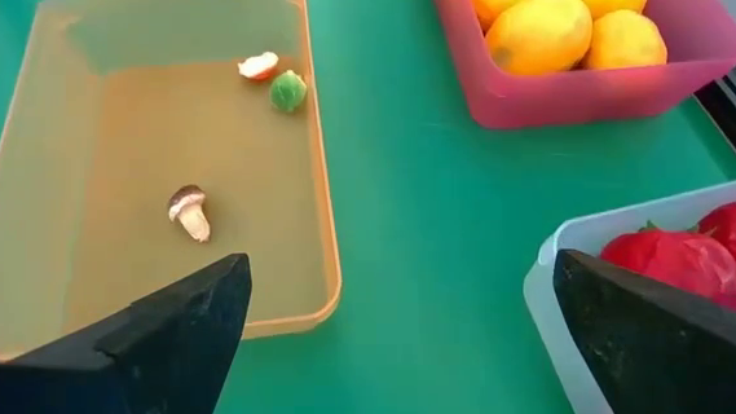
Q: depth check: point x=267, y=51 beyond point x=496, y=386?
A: Yes
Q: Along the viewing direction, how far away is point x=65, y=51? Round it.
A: 30 cm
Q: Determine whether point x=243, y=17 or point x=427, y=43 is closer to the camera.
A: Point x=243, y=17
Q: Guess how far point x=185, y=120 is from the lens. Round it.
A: 32 cm
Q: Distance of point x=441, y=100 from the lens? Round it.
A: 34 cm
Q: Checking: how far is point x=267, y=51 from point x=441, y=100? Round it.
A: 15 cm
